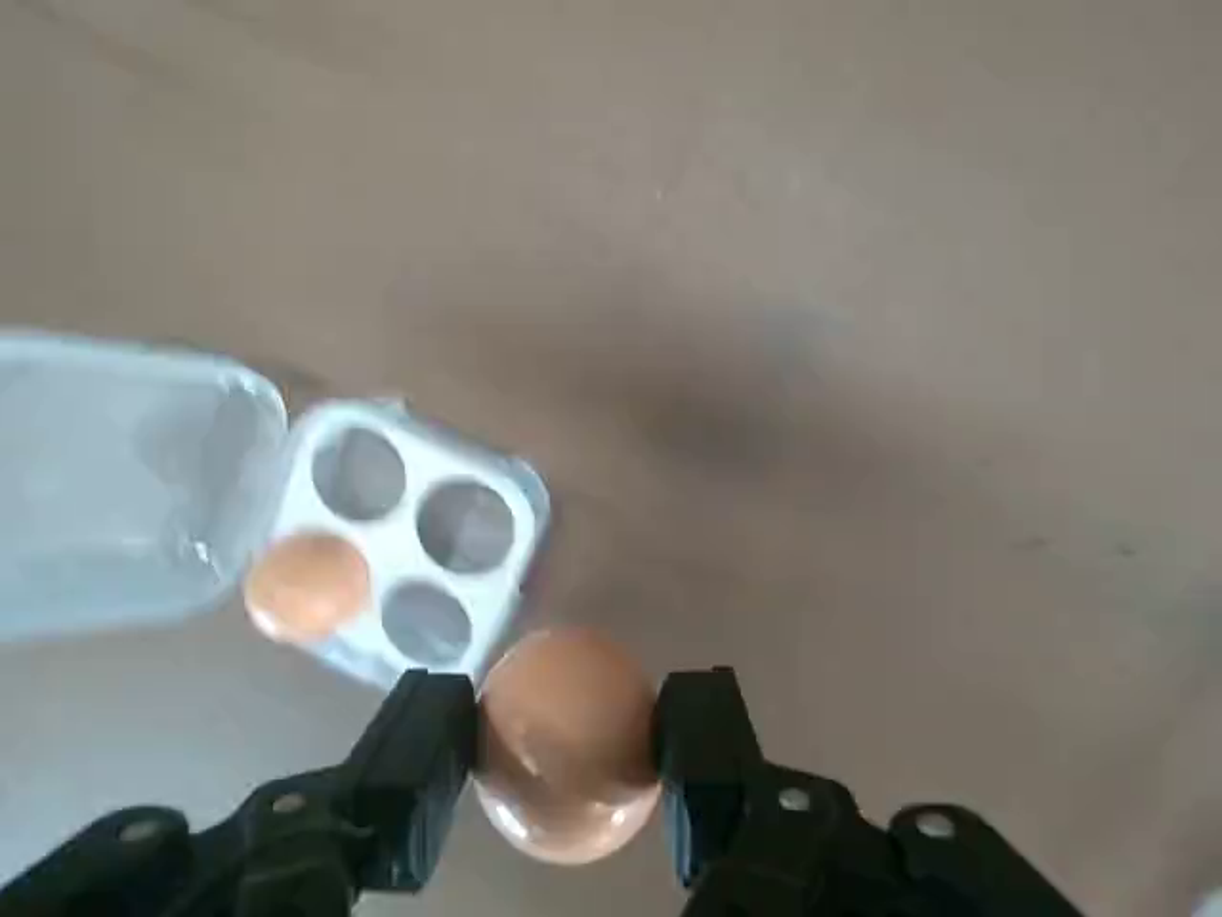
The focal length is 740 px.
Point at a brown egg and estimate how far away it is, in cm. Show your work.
Location: (566, 782)
Edges: (558, 632), (572, 864)
Span in pixels = √((572 - 558)² + (864 - 632)²) = 232 px
Physical span ≈ 4.0 cm
Depth = focal length · physical span / span in pixels = 740 · 4.0 / 232 = 12.8 cm
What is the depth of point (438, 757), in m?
0.107
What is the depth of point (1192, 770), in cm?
29.2
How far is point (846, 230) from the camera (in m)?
0.266
